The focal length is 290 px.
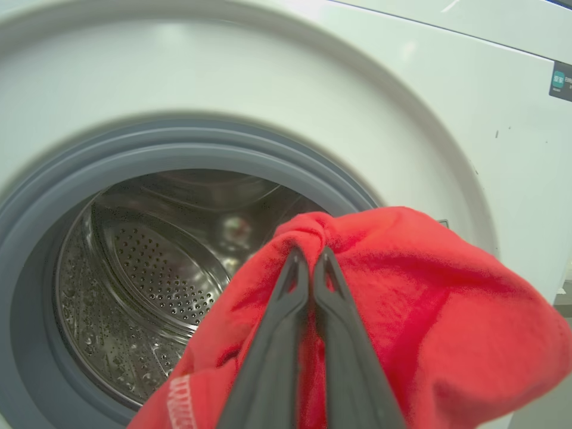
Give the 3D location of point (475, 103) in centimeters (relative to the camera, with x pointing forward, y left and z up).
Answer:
(16.4, -11.2, 6.6)

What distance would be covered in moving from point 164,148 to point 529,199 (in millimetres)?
234

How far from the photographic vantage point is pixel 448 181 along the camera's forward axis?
0.618ft

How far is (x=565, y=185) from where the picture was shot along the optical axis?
173 mm

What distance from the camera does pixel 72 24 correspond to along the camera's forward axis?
0.157 metres

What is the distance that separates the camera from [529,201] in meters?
0.178

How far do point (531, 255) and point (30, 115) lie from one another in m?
0.325

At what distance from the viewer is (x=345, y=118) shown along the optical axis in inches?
6.84

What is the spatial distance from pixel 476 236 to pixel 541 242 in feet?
0.144

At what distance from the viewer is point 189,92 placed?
172 mm

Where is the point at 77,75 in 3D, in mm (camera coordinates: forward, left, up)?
(161, 110, 73)

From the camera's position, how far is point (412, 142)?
7.04 inches

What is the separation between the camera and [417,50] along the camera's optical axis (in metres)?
0.158

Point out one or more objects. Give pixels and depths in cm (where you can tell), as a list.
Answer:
- red garment (435, 333)
- washing machine (465, 120): 16.7 cm

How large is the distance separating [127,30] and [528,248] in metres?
0.282
